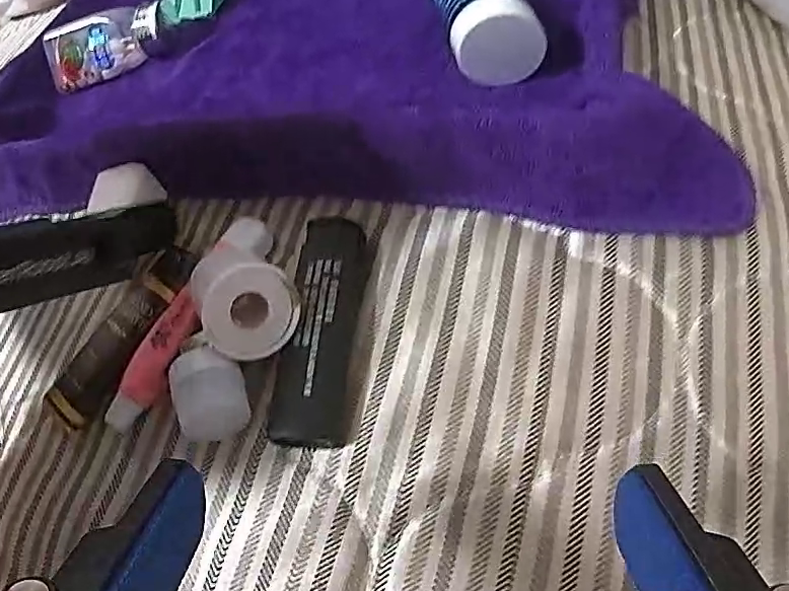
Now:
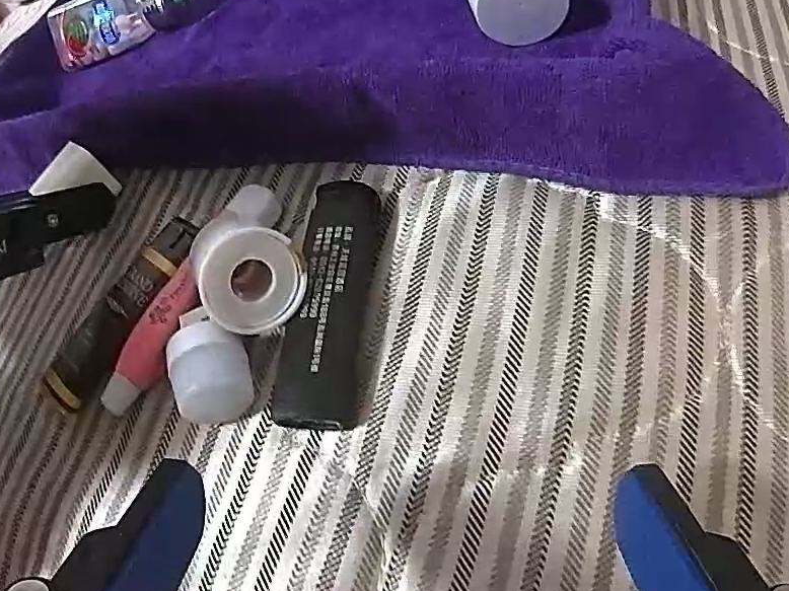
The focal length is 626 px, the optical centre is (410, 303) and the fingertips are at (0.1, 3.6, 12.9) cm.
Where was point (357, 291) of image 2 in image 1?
[345, 320]
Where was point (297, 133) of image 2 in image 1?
[287, 168]
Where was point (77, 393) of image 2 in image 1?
[81, 411]
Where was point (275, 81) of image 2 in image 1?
[266, 118]
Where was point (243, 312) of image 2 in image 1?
[241, 340]
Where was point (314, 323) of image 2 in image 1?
[307, 351]
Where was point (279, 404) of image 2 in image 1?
[274, 425]
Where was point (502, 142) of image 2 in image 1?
[480, 183]
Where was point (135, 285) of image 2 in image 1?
[135, 309]
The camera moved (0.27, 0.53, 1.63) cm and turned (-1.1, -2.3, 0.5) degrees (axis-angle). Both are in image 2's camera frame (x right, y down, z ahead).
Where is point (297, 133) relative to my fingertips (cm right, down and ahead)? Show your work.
Same point in image 1: (287, 168)
Lens distortion: too large to triangulate
Depth ≈ 20.5 cm
Right of the camera ≈ -3.9 cm
Down from the camera ≈ -5.8 cm
From the fingertips = (right, down, depth) − fingertips = (-3.9, -5.8, 20.5) − (0.1, 3.6, 12.9) = (-4.0, -9.4, 7.6) cm
Between the fingers? no
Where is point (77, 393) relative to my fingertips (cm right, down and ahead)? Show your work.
Same point in image 1: (81, 411)
Lens distortion: noticeable, but triangulation still works here
Without the rotation = (81, 411) rotated by (1.1, 2.3, -0.5) degrees = (114, 399)
Parallax in x = 114 − 77 = 37 px
Pixels from centre = 114 − 410 = -296 px
Depth = (focal length × move right − pixels from centre × move ahead) / parallax = (626 × 0.27 − (-296) × 1.63) / 37 = (169.02 − (-482.48)) / 37 = 651.5 / 37 = 17.6 cm
Right of the camera ≈ -10.5 cm
Down from the camera ≈ 2.8 cm
From the fingertips = (right, down, depth) − fingertips = (-10.5, 2.8, 17.6) − (0.1, 3.6, 12.9) = (-10.6, -0.8, 4.7) cm
Between the fingers? no
